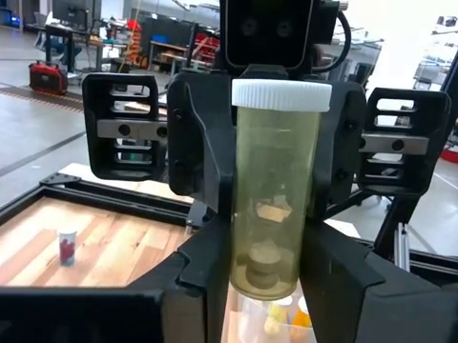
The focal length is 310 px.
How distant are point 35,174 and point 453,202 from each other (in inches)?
181.86

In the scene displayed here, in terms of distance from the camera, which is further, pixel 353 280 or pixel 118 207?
pixel 118 207

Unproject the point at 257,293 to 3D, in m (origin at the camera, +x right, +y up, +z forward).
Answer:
(0.009, -0.036, 0.092)

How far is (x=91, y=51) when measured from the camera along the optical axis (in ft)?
16.532

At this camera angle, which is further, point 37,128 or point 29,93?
point 29,93

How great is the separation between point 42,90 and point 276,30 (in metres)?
5.449

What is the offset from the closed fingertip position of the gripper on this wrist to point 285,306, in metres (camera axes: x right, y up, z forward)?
(0.061, -0.158, 0.293)

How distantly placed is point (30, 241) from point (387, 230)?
0.665m

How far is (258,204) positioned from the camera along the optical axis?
86 millimetres

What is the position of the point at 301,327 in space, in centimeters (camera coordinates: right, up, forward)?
(9.3, -20.1, 39.2)

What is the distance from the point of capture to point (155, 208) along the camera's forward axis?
664 mm

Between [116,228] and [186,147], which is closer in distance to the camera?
[186,147]

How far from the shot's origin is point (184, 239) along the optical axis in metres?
0.607

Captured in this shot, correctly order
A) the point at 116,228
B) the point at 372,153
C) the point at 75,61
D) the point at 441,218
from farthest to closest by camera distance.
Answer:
the point at 75,61
the point at 441,218
the point at 116,228
the point at 372,153

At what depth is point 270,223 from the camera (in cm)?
8.7

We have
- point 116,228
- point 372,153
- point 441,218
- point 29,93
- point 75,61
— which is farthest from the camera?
point 75,61

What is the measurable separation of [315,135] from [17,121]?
4.091 meters

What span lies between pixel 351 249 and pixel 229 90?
88 mm

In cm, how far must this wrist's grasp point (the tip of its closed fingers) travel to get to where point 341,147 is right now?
5.7

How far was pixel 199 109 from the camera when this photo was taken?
0.418 feet

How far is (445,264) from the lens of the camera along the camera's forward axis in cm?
68.4

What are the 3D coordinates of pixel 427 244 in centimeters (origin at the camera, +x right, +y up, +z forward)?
(172.3, -63.2, 259.8)

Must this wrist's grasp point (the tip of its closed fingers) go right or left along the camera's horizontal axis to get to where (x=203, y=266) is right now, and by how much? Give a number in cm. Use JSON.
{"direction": "left", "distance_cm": 1.9}

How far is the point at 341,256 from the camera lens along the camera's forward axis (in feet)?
0.235

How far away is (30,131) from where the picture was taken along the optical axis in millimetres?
3265

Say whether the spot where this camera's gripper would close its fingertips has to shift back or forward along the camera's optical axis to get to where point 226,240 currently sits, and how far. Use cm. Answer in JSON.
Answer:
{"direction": "back", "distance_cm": 2.3}

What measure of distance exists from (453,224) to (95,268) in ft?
12.199
